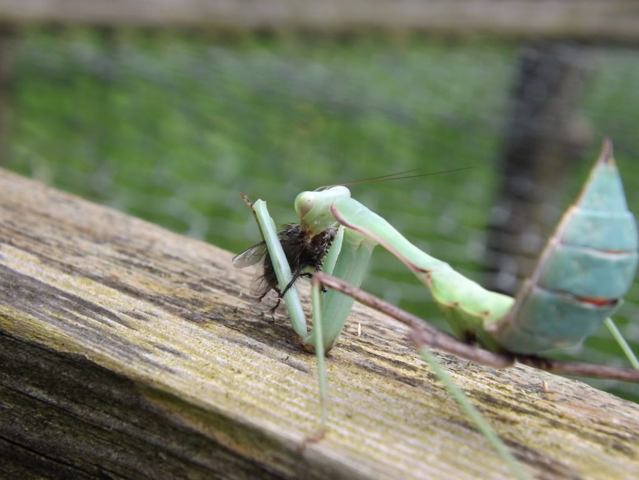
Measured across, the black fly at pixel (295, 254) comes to 0.5 cm.
